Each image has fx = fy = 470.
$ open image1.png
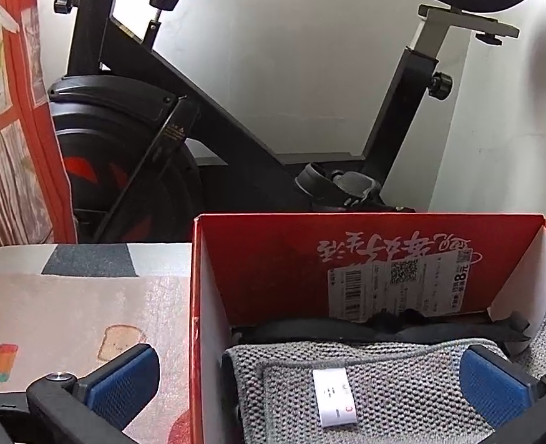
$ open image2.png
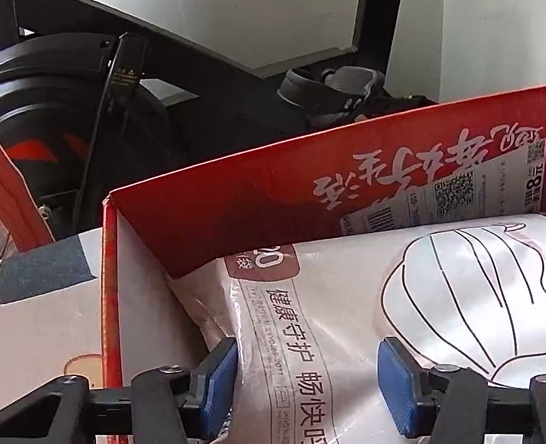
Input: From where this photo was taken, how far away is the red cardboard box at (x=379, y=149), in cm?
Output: The camera's distance to the red cardboard box at (x=379, y=149) comes out to 21.5 centimetres.
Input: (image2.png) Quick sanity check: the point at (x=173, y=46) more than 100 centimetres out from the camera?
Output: no
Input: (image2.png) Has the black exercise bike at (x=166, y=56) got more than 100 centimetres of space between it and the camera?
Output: no
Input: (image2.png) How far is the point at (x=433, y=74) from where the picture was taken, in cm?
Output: The depth of the point at (x=433, y=74) is 112.3 centimetres.
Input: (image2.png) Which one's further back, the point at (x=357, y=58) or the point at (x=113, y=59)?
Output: Between the point at (x=357, y=58) and the point at (x=113, y=59), the more distant from the lens is the point at (x=357, y=58).
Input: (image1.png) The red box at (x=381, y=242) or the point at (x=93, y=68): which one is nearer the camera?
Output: Measured from the camera, the closer of the red box at (x=381, y=242) and the point at (x=93, y=68) is the red box at (x=381, y=242).
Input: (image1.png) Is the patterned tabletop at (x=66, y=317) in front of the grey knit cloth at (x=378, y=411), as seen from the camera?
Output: no
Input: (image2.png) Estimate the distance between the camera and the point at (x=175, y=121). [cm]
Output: The point at (x=175, y=121) has a depth from the camera of 77.8 centimetres.
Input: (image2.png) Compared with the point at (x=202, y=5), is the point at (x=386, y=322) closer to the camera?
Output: yes
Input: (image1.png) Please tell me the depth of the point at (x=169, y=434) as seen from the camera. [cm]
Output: The camera sees the point at (x=169, y=434) at a depth of 32.8 centimetres.
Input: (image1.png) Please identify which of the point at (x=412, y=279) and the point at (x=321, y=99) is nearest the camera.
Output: Looking at the point at (x=412, y=279) and the point at (x=321, y=99), what sits nearer the lens is the point at (x=412, y=279).
